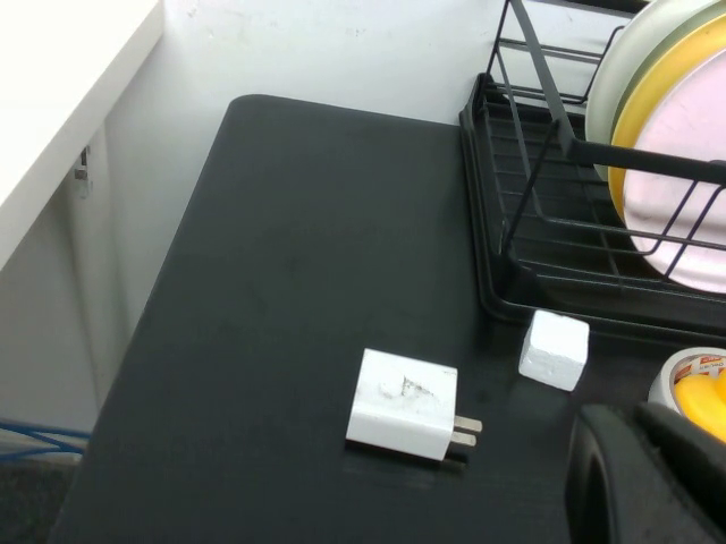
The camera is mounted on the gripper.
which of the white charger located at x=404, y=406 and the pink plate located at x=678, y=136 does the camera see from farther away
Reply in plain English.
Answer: the pink plate
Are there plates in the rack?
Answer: Yes, several plates.
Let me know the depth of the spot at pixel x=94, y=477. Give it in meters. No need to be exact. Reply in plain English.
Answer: 0.32 m.
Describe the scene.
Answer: A black tabletop stands against a white wall, with a white plug-in charger and a small white block on it. A black wire rack on the right holds pale green, yellow and pink plates. Below the rack, at the right edge, is a roll of tape with something yellow in it, beside a dark gripper part.
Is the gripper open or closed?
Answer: It's hard to tell, because only a dark part of the gripper shows in the bottom right corner.
